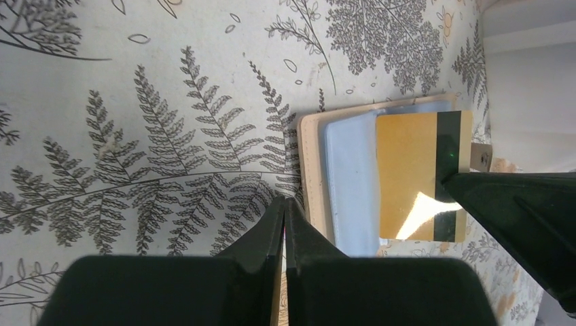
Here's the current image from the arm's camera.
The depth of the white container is 22.5 centimetres.
